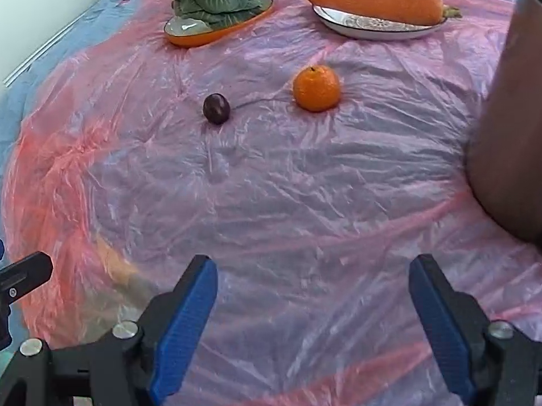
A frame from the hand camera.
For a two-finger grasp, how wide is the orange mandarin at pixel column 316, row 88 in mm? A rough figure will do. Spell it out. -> forty-six millimetres
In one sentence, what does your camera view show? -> Some produce, including a small orange citrus fruit and a small dark round fruit, is laid out on a surface covered with thin, wrinkled pinkish plastic, with gripper fingers in the foreground.
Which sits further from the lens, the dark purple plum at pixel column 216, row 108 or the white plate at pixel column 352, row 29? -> the white plate
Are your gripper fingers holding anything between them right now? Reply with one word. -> No
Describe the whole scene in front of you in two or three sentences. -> You are looking down at a surface covered in crinkled, see-through pinkish plastic, with your dark, blue-padded gripper fingers open at the bottom. An orange citrus fruit and a small dark round fruit sit on the plastic, and behind them are a dish with something leafy and green and another dish with a long orange item. Part of a large brown object shows at the right edge.
